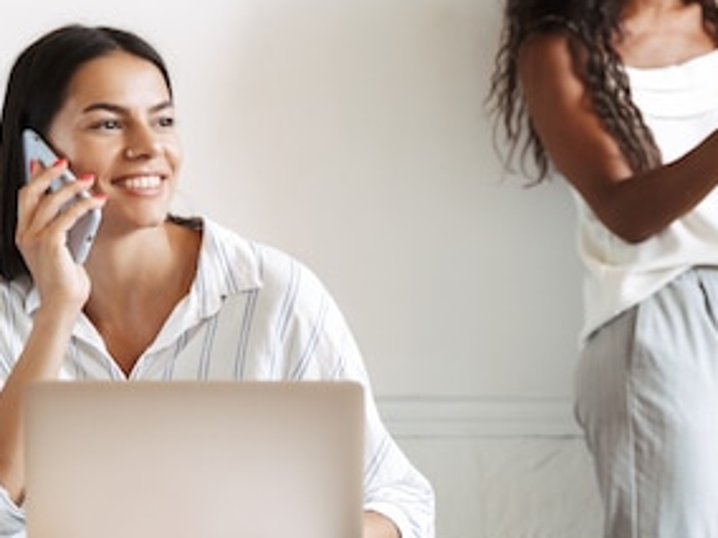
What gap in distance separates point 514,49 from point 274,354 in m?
0.97

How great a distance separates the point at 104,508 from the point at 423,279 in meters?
1.69

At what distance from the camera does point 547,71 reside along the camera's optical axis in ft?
10.1

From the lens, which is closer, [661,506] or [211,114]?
[661,506]

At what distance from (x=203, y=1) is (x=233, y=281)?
1.09 metres

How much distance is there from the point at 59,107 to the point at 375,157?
35.2 inches

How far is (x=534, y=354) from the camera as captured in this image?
3.41 meters

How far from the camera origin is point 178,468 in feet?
5.85

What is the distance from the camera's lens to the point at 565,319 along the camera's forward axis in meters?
3.41

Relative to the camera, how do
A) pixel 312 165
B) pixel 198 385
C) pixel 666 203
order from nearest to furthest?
pixel 198 385, pixel 666 203, pixel 312 165

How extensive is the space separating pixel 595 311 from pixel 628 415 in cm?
21

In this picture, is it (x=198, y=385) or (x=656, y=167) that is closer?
(x=198, y=385)

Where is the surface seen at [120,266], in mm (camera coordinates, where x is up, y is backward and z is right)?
(4, -2561, -315)

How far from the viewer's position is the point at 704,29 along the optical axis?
3.19m

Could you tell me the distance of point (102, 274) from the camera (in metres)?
2.56

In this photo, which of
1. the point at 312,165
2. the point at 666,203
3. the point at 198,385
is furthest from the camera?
the point at 312,165

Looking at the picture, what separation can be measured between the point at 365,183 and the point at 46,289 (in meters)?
1.12

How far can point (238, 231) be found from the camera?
3462 millimetres

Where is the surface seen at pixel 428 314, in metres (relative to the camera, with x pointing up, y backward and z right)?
(-0.08, -3.42, 0.12)

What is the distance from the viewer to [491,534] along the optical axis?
3438mm

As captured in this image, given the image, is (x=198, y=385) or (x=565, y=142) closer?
(x=198, y=385)

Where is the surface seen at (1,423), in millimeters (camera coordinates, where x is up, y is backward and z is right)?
(-178, -2251, -412)

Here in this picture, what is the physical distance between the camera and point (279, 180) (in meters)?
3.45
